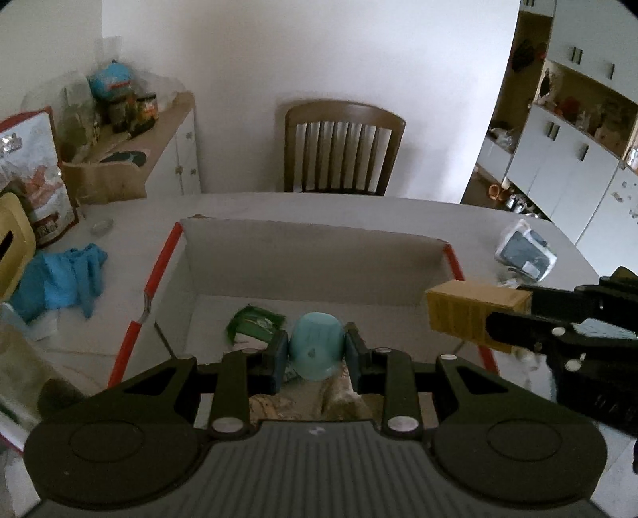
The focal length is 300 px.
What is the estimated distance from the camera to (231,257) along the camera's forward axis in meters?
0.299

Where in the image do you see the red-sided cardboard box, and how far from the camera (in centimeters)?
(435,259), 29.7 centimeters

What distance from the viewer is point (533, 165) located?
192.8cm

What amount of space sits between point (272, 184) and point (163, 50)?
0.700m

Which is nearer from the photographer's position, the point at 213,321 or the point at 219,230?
the point at 219,230

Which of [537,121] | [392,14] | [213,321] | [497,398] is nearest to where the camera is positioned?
[497,398]

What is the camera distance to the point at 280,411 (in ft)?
0.739

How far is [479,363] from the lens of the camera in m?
0.203

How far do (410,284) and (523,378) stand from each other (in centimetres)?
20.2

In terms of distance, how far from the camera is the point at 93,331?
274 mm

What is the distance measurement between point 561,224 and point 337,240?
7.881ft

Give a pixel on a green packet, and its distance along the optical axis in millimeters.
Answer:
[255, 323], 272 millimeters

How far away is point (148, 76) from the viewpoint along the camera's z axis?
72.4 cm

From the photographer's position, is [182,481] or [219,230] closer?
[182,481]

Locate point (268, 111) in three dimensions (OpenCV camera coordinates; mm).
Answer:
(-172, -556, 969)

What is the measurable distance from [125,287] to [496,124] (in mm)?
3276

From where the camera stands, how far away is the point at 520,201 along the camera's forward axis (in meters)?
2.130

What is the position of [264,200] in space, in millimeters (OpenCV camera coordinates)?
(-86, -109, 489)

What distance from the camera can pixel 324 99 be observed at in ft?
3.190
